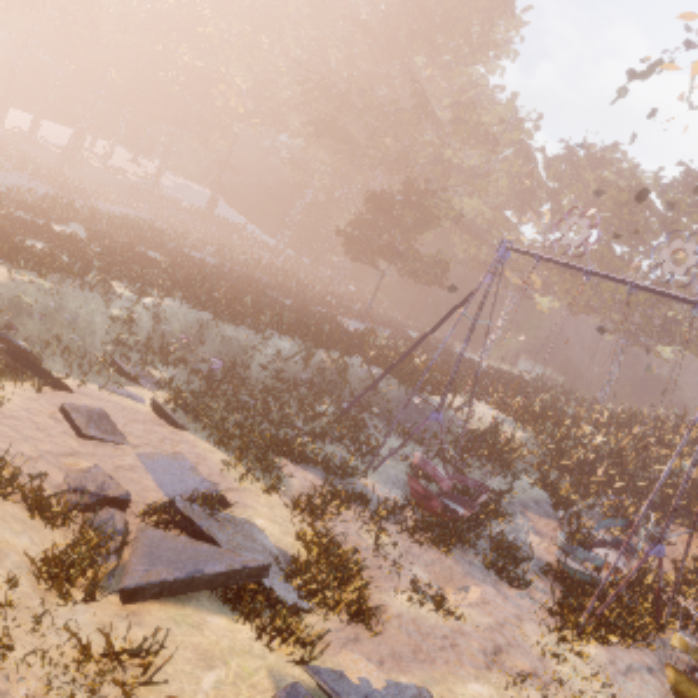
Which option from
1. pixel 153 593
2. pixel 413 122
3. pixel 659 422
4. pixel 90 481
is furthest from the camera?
pixel 413 122

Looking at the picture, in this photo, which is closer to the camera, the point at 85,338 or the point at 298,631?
the point at 298,631

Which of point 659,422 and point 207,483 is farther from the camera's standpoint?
point 659,422

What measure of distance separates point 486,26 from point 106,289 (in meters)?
45.0

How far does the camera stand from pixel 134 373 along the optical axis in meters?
17.3

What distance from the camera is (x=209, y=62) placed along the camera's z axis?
6590 centimetres

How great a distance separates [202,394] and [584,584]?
922cm

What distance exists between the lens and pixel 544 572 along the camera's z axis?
1626 centimetres

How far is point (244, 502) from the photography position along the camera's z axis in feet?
42.2

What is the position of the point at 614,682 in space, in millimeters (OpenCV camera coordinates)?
(3988, 4963, 11879)

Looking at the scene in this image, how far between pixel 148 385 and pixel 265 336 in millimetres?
7777

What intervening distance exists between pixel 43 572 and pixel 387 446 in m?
13.3

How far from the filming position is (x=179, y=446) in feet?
46.7

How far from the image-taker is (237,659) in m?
8.44

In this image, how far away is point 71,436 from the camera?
1255 cm

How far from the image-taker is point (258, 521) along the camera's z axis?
12326 millimetres

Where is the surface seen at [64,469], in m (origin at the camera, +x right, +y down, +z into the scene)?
(-4.25, 1.75, 11.29)

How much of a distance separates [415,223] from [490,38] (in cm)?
2066

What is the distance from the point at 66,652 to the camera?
723 cm

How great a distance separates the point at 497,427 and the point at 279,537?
600 inches

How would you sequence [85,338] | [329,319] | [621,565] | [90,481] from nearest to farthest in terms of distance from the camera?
[90,481] < [621,565] < [85,338] < [329,319]

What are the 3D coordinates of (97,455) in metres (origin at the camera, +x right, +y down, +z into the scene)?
(-4.08, 1.67, 12.23)

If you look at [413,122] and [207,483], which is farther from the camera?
[413,122]
